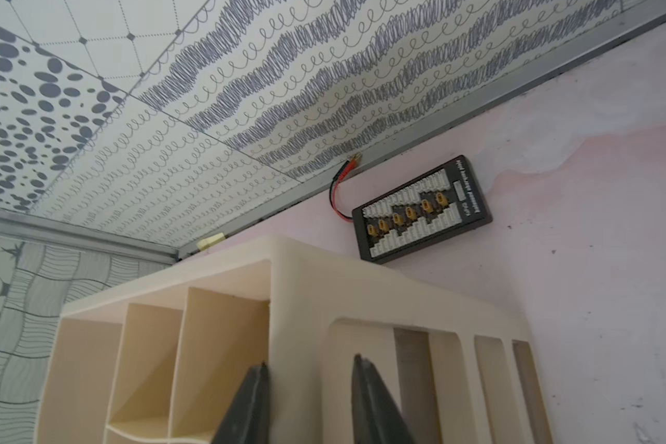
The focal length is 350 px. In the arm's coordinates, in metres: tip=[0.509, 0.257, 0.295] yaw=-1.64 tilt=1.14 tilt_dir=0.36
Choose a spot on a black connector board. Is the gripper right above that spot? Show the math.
Black connector board: pixel (423, 209)
Spot straight below the gripper: (539, 392)
Offset right in the picture ≈ -0.061 m
Offset up in the picture ≈ 0.157 m
Picture right, in the arm's axes = (cos(yaw), sin(yaw)) = (cos(-1.64), sin(-1.64)) = (-0.069, -0.998)
Picture up, in the arm's axes = (-sin(yaw), cos(yaw)) = (0.998, -0.069)
Move = offset right × picture right + offset up × picture up = -0.061 × (-0.069, -0.998) + 0.157 × (0.998, -0.069) = (0.161, 0.050) m
Target = tip + move = (0.509, 0.257) + (0.161, 0.050) = (0.670, 0.307) m
Length of the move = √(0.161² + 0.050²) = 0.169 m
Lined up (within 0.02 m)? 0.169 ≥ 0.02, so no
